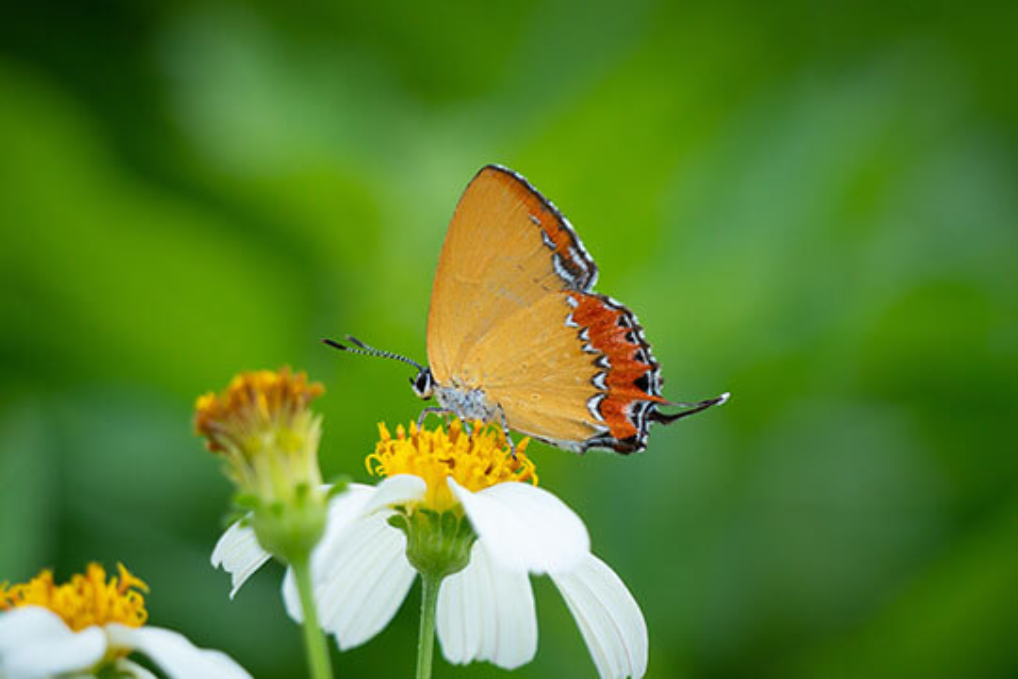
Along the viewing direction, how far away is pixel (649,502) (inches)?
7.2 inches.
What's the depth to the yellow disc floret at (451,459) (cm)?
12.3 centimetres.
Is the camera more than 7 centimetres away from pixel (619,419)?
Yes.
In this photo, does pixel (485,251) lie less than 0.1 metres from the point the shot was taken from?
No.
